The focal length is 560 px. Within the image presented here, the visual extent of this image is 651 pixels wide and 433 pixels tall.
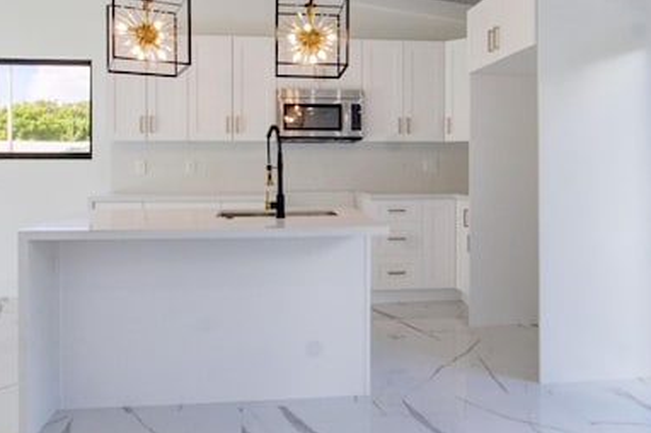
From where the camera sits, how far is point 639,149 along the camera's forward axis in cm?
302

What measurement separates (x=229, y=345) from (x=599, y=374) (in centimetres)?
196

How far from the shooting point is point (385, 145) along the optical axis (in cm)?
511

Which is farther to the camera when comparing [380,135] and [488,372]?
[380,135]

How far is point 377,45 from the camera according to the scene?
464 cm

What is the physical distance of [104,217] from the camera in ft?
8.92

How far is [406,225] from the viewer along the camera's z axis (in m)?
4.54

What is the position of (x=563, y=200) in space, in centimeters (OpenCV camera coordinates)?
(126, -9, 298)

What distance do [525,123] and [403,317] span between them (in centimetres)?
169

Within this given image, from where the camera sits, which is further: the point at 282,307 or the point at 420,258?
the point at 420,258

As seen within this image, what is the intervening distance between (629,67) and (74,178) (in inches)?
168

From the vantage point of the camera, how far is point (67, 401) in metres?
2.70

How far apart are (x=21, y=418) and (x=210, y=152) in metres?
2.94

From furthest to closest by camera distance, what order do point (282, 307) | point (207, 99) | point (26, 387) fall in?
1. point (207, 99)
2. point (282, 307)
3. point (26, 387)

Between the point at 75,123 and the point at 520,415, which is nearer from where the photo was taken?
the point at 520,415

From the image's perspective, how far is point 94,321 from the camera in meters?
2.69

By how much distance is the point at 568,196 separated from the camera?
117 inches

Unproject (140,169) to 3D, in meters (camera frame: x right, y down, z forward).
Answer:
(-1.63, -0.42, 4.89)

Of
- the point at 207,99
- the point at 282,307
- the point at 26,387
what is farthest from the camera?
the point at 207,99

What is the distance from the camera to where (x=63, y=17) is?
4.73m

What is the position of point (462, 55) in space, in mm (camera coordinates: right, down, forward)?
(1105, -1304, 4468)

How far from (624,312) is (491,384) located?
821 millimetres

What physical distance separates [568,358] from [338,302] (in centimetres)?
128
